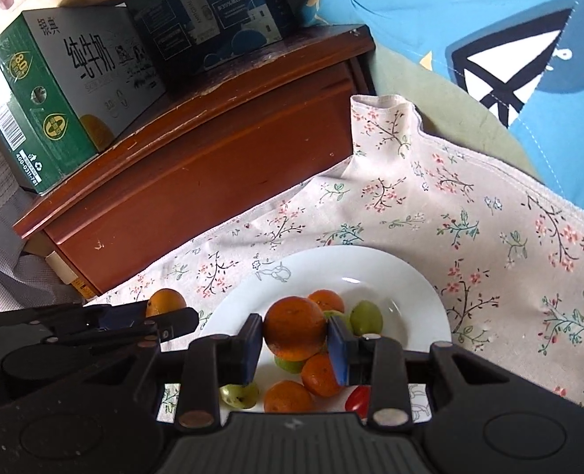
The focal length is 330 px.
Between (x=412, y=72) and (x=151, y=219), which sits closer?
(x=412, y=72)

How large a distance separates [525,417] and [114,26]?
0.595 m

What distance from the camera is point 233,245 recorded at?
0.363m

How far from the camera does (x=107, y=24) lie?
363mm

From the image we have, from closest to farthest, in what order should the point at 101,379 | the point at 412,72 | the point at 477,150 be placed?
the point at 101,379
the point at 477,150
the point at 412,72

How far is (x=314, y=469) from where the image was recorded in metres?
0.043

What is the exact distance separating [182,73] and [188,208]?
29.8cm

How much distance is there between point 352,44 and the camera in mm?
297

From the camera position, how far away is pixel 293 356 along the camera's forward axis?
13.7cm

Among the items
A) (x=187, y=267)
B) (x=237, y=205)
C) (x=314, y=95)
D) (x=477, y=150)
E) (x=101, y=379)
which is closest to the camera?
(x=101, y=379)

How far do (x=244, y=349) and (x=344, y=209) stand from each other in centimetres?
26.2

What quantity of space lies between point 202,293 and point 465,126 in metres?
0.294

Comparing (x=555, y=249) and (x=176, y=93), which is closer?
(x=555, y=249)

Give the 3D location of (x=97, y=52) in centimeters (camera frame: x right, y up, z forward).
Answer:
(-25.6, 24.6, 33.0)

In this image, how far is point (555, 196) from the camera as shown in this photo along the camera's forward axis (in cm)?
14.1

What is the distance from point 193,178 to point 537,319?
0.358 metres

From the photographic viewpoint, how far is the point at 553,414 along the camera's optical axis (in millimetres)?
45

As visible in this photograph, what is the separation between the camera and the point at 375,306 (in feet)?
0.738

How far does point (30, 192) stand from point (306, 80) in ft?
2.422

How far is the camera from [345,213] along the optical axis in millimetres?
341

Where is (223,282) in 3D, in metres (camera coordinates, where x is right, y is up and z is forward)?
(-0.072, -0.048, 0.338)

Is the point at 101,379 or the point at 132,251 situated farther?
the point at 132,251

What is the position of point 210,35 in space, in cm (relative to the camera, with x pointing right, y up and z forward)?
(-13.3, 33.0, 45.7)
